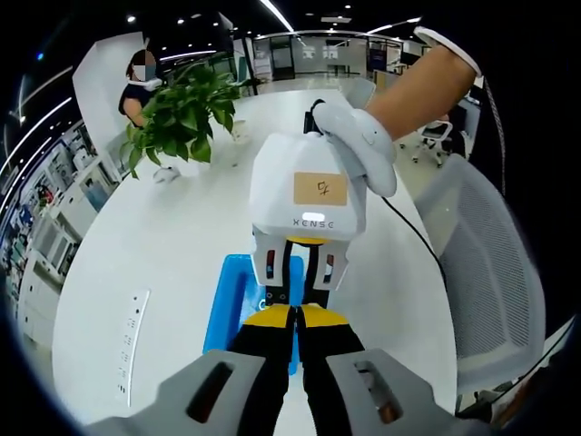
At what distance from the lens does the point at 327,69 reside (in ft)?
14.991

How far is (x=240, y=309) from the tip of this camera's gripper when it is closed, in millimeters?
199

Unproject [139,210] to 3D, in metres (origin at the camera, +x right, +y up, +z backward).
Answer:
(-0.511, 0.031, -0.481)

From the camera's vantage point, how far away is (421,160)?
1.723 metres

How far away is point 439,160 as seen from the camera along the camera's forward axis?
1620 mm

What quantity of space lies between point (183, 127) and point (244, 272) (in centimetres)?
38.7

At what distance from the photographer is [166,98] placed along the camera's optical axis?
37.2 centimetres

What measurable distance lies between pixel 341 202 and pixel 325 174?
0.015m

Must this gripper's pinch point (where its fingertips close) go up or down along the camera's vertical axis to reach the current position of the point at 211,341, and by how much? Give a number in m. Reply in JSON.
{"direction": "down", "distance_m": 0.104}

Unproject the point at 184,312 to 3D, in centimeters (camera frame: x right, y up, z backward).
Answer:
(-19.2, -16.4, -26.8)

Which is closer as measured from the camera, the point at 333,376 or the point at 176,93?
the point at 333,376

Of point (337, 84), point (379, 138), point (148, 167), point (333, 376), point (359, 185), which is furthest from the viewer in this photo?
point (337, 84)

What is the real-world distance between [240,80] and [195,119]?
1.287m

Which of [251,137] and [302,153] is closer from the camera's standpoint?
[302,153]

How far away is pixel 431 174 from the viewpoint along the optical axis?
1.547 metres

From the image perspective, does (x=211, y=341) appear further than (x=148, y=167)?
No

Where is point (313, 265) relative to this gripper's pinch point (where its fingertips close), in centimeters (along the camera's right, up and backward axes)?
(1.4, 1.8, -4.9)

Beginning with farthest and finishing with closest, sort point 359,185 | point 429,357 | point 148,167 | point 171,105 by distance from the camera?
point 148,167 > point 171,105 > point 429,357 > point 359,185

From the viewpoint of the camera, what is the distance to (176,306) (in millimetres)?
276

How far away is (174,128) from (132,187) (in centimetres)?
47.1

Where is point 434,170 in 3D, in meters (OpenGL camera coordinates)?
(1.487, 0.524, -1.593)

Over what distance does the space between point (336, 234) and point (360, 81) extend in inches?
47.57

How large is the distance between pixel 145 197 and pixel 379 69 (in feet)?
19.460

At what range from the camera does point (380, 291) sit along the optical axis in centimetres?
27.1

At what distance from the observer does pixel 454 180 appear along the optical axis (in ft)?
0.933

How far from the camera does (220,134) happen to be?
778 mm

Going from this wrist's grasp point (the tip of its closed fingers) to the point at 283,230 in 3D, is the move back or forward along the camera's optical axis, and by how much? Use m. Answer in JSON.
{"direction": "back", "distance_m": 0.020}
